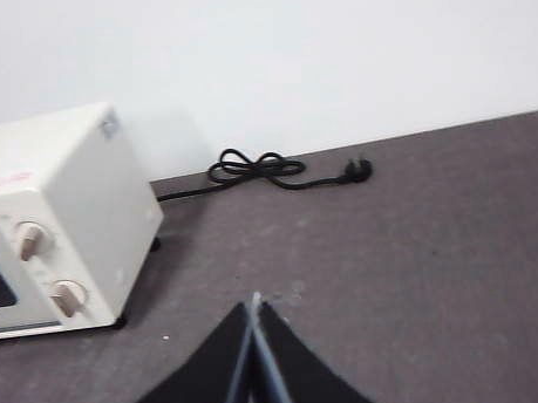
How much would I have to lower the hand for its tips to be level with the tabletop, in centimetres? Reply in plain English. The tips are 29.5 cm up.
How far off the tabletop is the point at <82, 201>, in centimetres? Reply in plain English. It's 15.3 cm up.
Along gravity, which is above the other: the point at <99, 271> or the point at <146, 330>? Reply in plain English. The point at <99, 271> is higher.
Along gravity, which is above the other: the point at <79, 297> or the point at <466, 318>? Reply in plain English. The point at <79, 297> is higher.
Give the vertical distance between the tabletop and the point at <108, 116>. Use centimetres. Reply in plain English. Its height is 19.2 cm.
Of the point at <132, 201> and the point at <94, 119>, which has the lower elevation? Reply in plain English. The point at <132, 201> is lower.
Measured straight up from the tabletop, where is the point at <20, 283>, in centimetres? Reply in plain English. It's 9.8 cm up.
